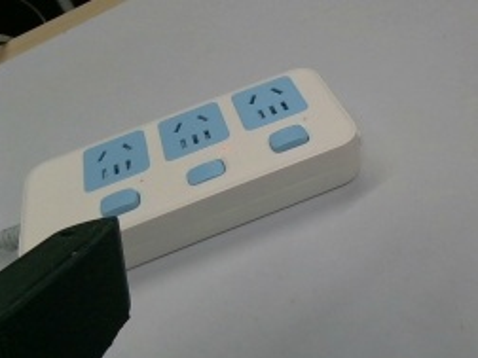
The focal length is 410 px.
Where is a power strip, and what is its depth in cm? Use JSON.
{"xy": [190, 160], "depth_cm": 19.8}
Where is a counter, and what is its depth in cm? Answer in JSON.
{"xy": [465, 114], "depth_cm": 22.6}
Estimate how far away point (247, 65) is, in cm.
28.9
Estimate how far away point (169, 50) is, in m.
0.32
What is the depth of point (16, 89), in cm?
32.8
